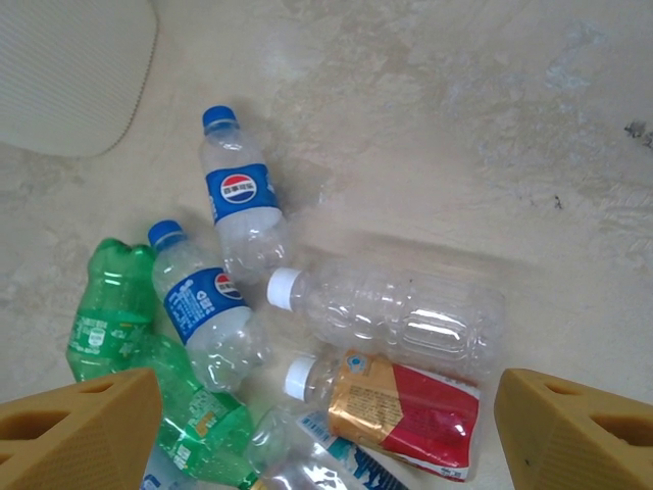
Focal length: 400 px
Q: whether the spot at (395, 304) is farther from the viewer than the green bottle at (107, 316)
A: no
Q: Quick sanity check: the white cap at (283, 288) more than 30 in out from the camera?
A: no
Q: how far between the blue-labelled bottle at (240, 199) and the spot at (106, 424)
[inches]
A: Roughly 9.8 in in a straight line.
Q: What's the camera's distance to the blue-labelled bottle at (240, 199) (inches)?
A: 12.2 in.
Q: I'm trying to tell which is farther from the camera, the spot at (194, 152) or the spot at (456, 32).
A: Farther: the spot at (194, 152)
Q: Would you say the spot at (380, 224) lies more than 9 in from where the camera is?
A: yes
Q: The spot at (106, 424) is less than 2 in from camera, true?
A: no
